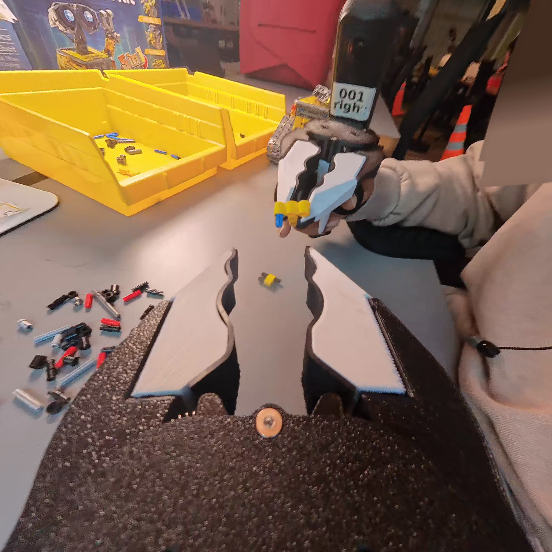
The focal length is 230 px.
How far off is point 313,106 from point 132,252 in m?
0.388

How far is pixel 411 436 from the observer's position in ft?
0.175

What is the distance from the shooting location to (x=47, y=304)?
0.686 feet

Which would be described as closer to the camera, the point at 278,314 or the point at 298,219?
the point at 298,219

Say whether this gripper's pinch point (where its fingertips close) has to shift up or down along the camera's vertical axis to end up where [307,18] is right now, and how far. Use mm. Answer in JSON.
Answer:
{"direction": "up", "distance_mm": 790}

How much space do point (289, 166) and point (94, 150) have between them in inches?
8.18

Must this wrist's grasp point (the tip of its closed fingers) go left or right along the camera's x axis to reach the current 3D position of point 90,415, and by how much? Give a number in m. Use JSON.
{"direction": "left", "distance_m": 0.045}

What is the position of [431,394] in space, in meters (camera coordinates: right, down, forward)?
(0.042, 0.032, 0.062)

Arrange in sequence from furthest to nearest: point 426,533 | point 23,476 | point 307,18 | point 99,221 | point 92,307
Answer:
1. point 307,18
2. point 99,221
3. point 92,307
4. point 23,476
5. point 426,533

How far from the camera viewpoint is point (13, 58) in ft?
1.240

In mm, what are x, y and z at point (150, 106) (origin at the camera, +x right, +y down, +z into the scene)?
(-223, -302, 412)

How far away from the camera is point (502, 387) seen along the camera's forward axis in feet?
0.579

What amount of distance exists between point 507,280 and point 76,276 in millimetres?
411

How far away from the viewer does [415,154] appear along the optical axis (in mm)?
3072

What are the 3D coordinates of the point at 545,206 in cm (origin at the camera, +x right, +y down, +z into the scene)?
(23.3, -6.0, 20.0)

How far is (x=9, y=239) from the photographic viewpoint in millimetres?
256

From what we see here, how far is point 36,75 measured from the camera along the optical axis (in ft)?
1.193

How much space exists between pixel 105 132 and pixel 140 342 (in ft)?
1.938

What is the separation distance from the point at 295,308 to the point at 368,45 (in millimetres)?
231

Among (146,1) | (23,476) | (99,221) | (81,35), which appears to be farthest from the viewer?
(146,1)

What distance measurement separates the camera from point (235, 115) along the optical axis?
22.27 inches

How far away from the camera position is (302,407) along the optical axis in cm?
18.0

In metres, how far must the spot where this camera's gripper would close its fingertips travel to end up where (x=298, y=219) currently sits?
0.028

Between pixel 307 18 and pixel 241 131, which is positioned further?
pixel 307 18

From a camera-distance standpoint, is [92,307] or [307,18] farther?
[307,18]

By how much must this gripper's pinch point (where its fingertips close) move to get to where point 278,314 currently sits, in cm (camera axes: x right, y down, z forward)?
(0.3, 5.4, 8.5)

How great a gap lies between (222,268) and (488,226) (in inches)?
14.15
